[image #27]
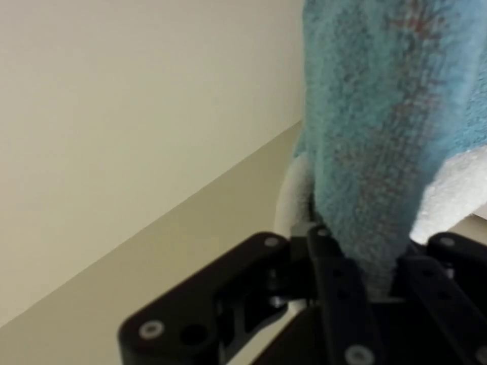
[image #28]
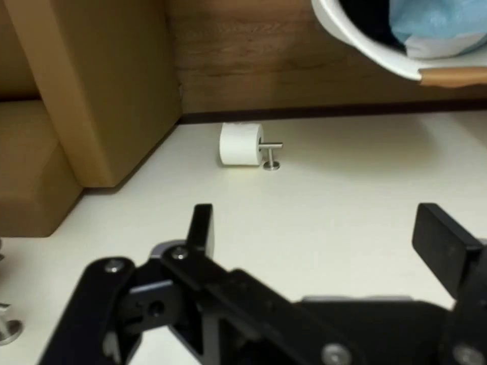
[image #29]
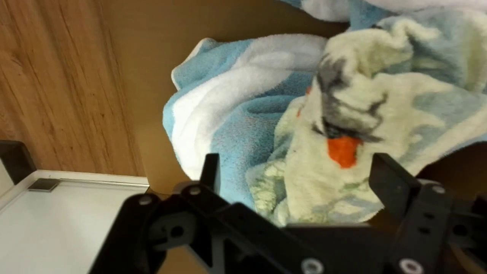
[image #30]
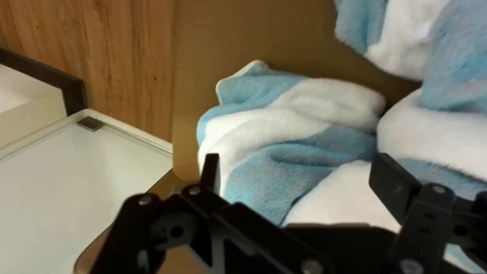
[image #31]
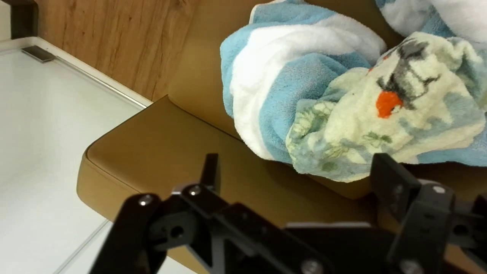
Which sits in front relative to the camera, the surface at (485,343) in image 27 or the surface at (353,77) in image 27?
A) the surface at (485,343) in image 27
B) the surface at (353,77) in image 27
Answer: A) the surface at (485,343) in image 27
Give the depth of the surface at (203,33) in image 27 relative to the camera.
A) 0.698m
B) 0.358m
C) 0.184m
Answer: A) 0.698m
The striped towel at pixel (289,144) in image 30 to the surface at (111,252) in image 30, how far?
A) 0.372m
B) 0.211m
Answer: B) 0.211m
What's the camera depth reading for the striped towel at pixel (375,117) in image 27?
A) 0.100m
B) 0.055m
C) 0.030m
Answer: A) 0.100m
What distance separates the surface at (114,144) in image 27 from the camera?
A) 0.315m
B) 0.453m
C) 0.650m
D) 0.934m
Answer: C) 0.650m
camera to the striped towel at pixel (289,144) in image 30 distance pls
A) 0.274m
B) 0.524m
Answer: A) 0.274m
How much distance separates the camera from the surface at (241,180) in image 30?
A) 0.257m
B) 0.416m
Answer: A) 0.257m
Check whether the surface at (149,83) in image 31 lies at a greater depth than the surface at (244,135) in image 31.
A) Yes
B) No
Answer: A) Yes
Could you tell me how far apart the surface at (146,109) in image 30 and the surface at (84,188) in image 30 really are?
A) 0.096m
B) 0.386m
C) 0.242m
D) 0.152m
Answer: B) 0.386m
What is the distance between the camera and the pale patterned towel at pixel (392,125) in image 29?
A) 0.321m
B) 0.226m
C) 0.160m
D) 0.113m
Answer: C) 0.160m
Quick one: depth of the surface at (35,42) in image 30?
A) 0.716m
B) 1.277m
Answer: B) 1.277m
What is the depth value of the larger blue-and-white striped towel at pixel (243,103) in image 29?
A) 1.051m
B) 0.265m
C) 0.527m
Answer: B) 0.265m
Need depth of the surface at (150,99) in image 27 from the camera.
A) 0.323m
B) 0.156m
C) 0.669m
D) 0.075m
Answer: C) 0.669m
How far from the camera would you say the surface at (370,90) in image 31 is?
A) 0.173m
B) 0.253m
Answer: B) 0.253m
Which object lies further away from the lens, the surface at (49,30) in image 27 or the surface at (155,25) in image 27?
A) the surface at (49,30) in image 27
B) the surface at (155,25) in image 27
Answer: B) the surface at (155,25) in image 27
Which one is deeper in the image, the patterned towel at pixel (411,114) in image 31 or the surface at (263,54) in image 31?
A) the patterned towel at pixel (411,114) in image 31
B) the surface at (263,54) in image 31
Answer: B) the surface at (263,54) in image 31
